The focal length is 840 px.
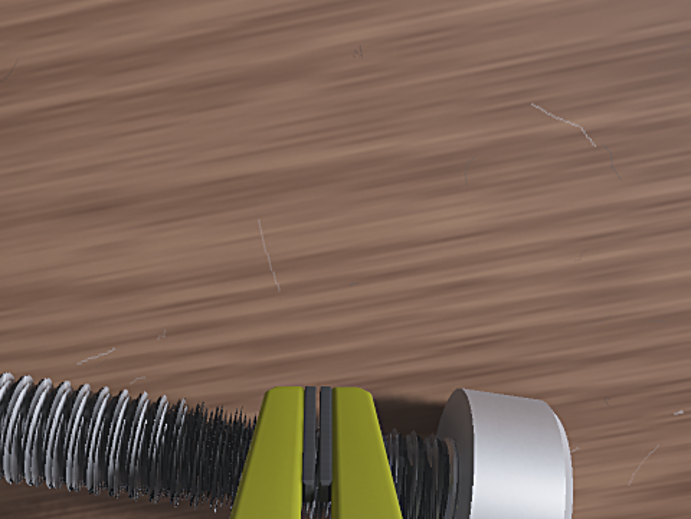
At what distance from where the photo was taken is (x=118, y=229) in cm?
16.2

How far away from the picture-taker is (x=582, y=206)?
163 millimetres

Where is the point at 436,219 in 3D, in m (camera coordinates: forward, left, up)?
(0.163, -0.018, 0.008)

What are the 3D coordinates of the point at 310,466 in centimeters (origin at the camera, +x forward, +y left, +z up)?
(12.8, 0.5, -3.1)

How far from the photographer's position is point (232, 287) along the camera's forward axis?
166 mm

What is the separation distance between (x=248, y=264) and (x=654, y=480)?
9.7 centimetres

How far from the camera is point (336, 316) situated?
16.8 centimetres

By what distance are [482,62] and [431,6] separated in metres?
0.01

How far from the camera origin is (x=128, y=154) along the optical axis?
15.8 cm

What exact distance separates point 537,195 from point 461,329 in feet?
0.10

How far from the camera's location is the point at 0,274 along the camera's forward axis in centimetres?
16.4

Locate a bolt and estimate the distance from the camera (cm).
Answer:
(182, 454), 14.7 cm

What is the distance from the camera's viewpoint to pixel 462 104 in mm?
157

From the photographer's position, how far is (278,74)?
15.5 centimetres

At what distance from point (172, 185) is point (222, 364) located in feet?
0.12

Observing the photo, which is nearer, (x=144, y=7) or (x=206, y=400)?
(x=144, y=7)
